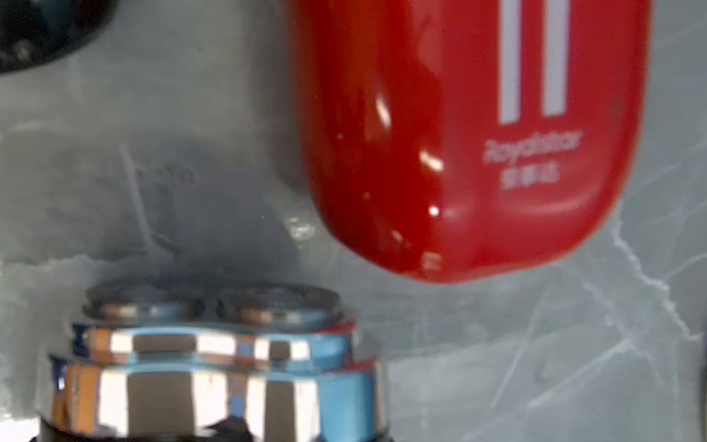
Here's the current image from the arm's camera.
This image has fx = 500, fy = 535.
Prompt: What is the distance between the camera and the point at (690, 276)?
Response: 15.2 cm.

Prompt: What is the distance between the camera and the point at (55, 118)?
Response: 8.1 cm.

Prompt: What is the distance between the camera and the point at (664, 103)?
Response: 13.5 cm.

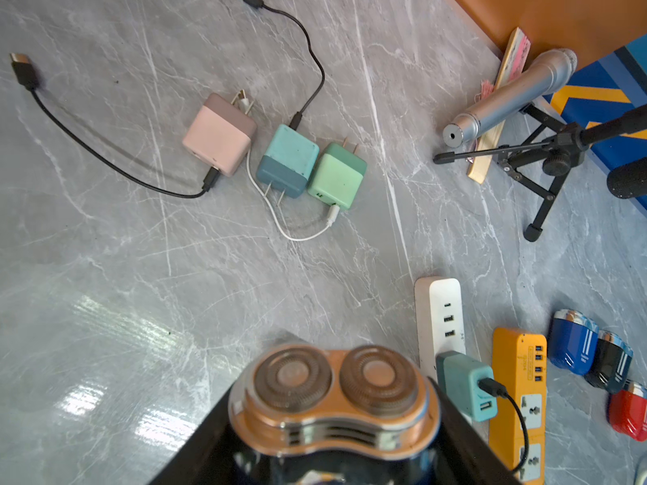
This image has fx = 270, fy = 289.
Prompt: What is the distance between the camera and the point at (241, 441)?
Response: 6.6 cm.

Prompt: What is the distance between the camera and the point at (115, 318)?
Response: 21.1 cm.

Prompt: What is the distance between the camera and the point at (379, 467)?
Response: 6.4 cm.

